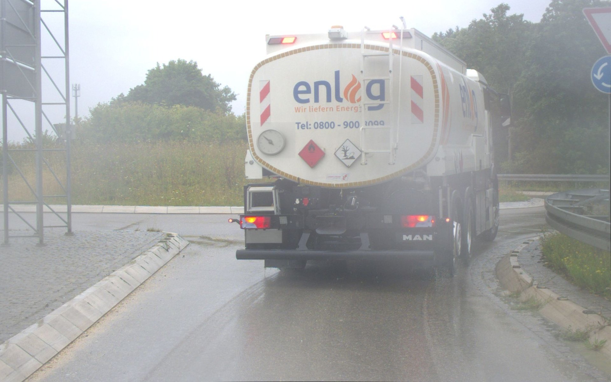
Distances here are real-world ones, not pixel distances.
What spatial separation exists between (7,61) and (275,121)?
4.80 metres

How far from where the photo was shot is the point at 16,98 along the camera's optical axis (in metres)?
15.9

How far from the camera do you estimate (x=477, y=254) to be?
40.8 ft

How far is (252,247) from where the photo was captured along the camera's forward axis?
12.9 meters

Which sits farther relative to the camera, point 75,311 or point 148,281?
point 148,281

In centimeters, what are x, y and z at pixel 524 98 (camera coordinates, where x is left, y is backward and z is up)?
(-249, -1230, 99)

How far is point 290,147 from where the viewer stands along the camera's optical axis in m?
12.9

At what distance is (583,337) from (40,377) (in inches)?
190

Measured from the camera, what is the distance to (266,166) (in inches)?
513

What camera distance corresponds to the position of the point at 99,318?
32.9 feet

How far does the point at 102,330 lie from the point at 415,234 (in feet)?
13.5

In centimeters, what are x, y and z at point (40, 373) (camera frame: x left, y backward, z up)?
(183, -760, -129)

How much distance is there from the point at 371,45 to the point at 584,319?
4086 millimetres

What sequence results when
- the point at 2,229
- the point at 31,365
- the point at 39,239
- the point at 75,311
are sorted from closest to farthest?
1. the point at 31,365
2. the point at 75,311
3. the point at 39,239
4. the point at 2,229

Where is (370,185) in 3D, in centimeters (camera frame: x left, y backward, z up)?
(-78, -1266, 2)

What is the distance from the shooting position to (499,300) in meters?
12.2

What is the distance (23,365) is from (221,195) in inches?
219

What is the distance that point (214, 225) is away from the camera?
1289 cm

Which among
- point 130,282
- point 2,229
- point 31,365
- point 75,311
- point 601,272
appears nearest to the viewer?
point 31,365

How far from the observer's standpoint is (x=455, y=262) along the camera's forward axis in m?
12.5

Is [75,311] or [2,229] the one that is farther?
[2,229]

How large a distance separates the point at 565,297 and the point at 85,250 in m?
6.98

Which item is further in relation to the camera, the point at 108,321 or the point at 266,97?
the point at 266,97
